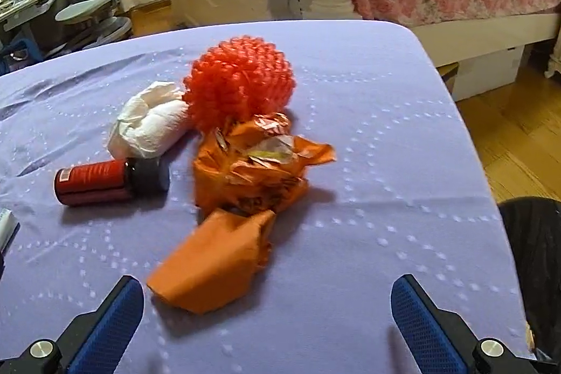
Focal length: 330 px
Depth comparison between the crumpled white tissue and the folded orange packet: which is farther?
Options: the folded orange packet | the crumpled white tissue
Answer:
the crumpled white tissue
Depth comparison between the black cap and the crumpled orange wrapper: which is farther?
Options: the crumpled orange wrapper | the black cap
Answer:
the black cap
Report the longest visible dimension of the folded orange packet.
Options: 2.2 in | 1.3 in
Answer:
2.2 in
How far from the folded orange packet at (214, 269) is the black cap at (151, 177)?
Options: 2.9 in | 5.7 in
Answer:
2.9 in
